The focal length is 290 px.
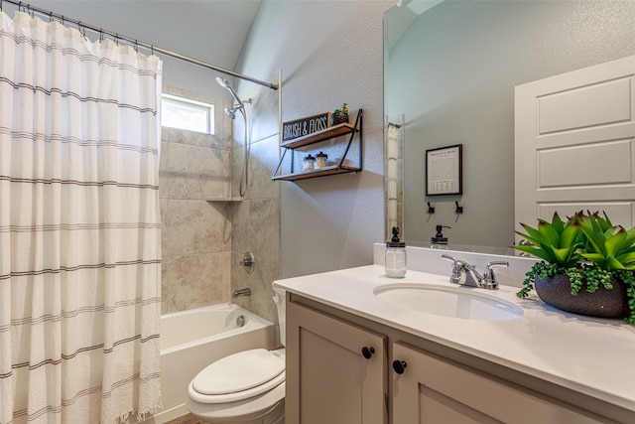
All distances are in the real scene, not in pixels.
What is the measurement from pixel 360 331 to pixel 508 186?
30.0 inches

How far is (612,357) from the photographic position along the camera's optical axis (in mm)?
492

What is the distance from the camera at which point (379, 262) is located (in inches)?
53.9

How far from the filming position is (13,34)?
1.28 metres

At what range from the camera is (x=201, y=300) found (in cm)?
248

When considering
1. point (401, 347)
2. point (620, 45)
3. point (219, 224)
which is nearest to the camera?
point (401, 347)

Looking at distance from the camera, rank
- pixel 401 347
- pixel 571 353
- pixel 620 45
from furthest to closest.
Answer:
pixel 620 45, pixel 401 347, pixel 571 353

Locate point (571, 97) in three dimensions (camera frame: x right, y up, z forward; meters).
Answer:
(0.80, 0.36, 0.93)

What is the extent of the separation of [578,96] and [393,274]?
822 mm

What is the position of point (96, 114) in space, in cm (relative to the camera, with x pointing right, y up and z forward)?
(-110, 49, 146)

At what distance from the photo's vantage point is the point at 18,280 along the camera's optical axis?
4.16ft

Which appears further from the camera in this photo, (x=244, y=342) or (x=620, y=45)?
(x=244, y=342)

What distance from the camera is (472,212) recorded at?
1149 mm

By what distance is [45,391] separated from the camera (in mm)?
1293

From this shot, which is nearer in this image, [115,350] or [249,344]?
[115,350]

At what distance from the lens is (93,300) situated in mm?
1433

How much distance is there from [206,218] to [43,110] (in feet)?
4.37

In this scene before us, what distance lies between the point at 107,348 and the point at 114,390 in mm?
231

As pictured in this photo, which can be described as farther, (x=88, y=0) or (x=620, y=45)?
(x=88, y=0)

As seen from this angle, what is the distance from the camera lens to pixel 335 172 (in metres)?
1.50

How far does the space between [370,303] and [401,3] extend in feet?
4.40

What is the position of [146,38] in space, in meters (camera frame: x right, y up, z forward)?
(-1.25, 1.26, 2.13)

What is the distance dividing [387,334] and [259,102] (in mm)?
2029
